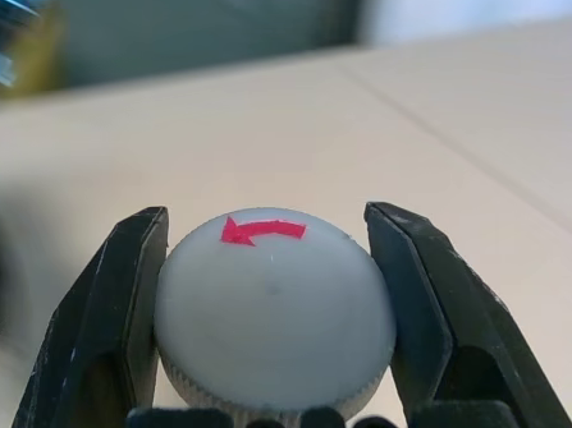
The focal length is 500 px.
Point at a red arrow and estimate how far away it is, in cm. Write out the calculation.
Position in the image: (236, 234)
Opposite edges: (223, 230), (302, 235)
Size in the image = sqrt((302 - 223)^2 + (235 - 230)^2) = 79 px
Actual size ≈ 1.9 cm
Distance from the camera = focal length * actual size / size in the image = 500 * 1.9 / 79 = 12.0 cm
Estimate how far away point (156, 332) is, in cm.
10.4
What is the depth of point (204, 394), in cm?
9.5
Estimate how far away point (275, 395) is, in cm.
9.3
